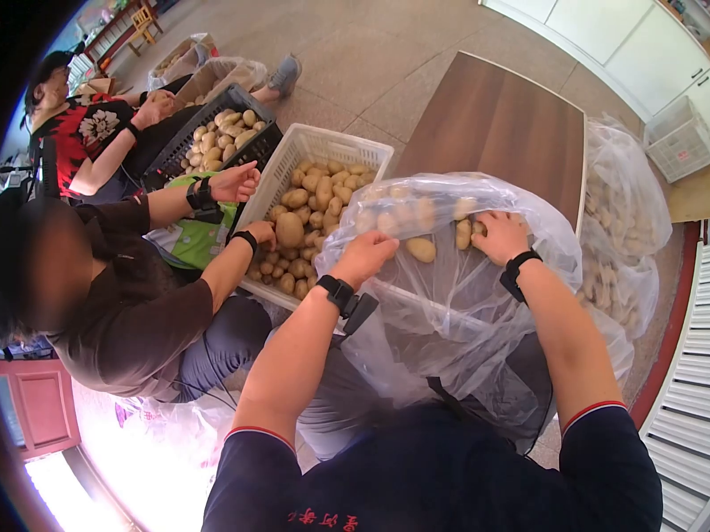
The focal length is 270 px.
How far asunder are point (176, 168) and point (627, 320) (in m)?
1.93

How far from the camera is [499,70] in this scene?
2.210 feet

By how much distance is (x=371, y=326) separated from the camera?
21.92 inches

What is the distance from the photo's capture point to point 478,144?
639 mm

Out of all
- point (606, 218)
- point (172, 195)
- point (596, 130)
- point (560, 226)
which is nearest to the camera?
point (560, 226)

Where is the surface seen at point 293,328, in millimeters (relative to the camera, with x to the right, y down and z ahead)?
(-86, 85, 365)

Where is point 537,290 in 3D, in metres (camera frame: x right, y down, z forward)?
(0.295, 0.038, 0.373)

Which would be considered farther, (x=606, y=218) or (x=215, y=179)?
(x=606, y=218)

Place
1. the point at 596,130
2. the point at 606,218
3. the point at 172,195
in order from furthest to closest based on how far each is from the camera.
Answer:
1. the point at 596,130
2. the point at 606,218
3. the point at 172,195

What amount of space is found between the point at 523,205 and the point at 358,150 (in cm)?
48.3

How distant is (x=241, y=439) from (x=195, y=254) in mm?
511

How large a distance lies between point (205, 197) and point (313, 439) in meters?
0.53

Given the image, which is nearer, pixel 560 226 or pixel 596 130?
pixel 560 226

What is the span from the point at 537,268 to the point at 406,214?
0.974 feet

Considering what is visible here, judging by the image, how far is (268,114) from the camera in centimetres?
105.7

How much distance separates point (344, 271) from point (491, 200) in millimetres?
324

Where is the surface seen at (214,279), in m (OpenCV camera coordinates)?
(-0.273, 0.023, 0.477)

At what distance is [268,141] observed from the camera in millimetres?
758

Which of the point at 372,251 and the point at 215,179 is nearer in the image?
the point at 372,251

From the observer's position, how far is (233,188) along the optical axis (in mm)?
546

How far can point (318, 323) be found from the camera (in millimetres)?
366

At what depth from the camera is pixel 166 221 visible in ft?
1.69

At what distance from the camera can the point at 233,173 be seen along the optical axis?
0.52 m
